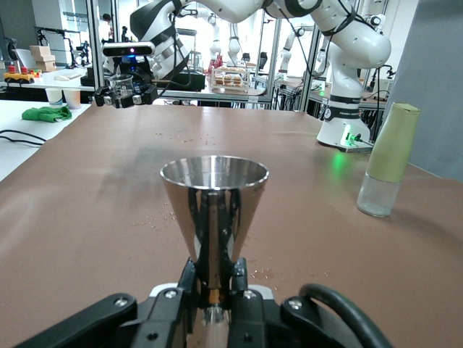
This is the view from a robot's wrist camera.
To help someone find the bottle at pixel x=391, y=151, should I tell them to look left of the jigger in the image?
Answer:
no
A tight bounding box around the jigger must grow to also include the bottle at pixel x=391, y=151. Which side edge has to be pushed outward, the right or left one?
Answer:
right
Would it be wrong to say the cup is in the right half of the picture?
Answer:
yes
